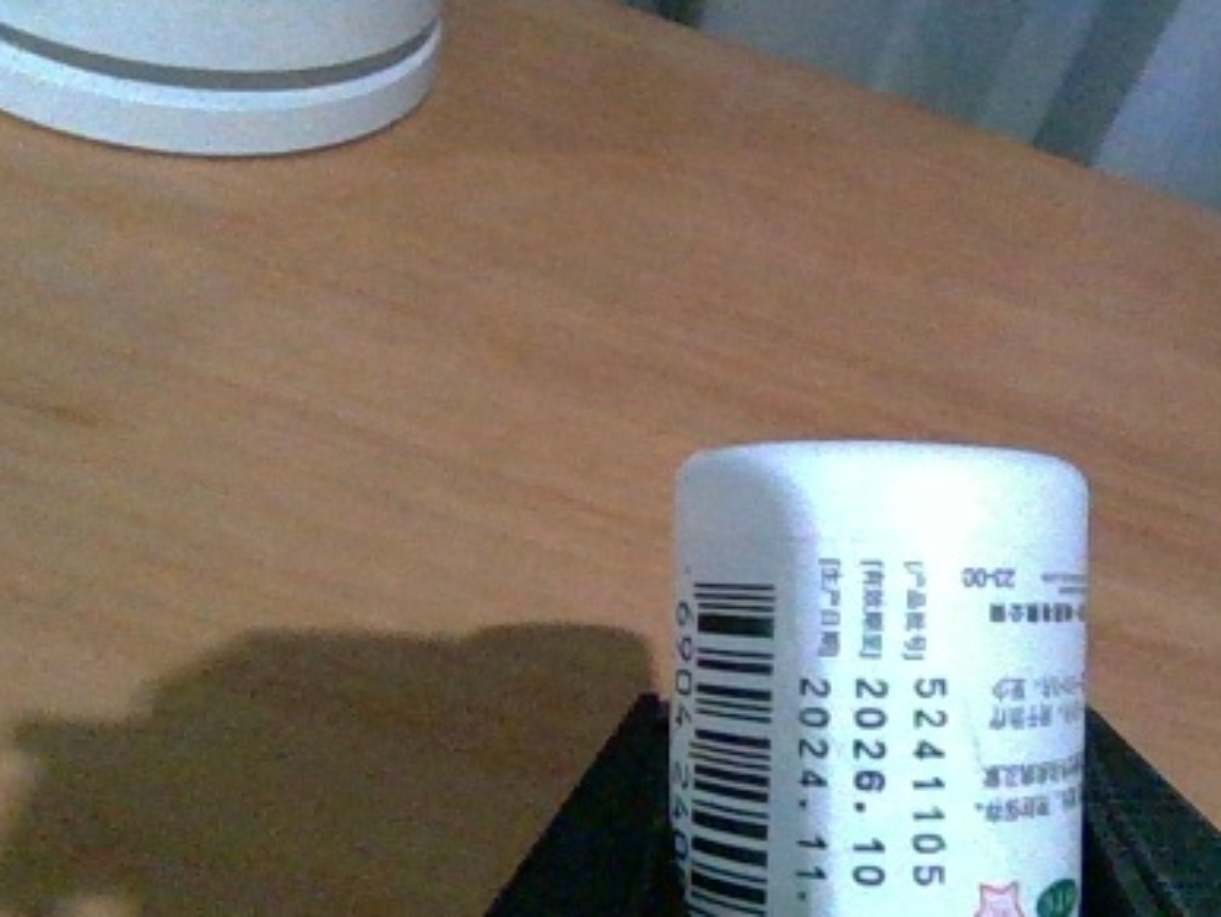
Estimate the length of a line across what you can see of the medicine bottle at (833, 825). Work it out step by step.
Physical size ≈ 2.6 cm
Opposite edges: (669, 822), (1078, 830)
Size in pixels = sqrt((1078 - 669)^2 + (830 - 822)^2) = 409 px
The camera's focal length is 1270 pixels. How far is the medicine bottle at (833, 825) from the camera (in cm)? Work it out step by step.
Depth = focal length * physical size / size in pixels = 1270 * 2.6 / 409 = 8.1 cm
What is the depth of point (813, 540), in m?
0.08
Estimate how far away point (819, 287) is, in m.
0.31
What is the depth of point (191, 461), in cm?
21.0
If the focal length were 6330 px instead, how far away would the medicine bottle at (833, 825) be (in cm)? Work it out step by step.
Depth = focal length * physical size / size in pixels = 6330 * 2.6 / 409 = 40.2 cm
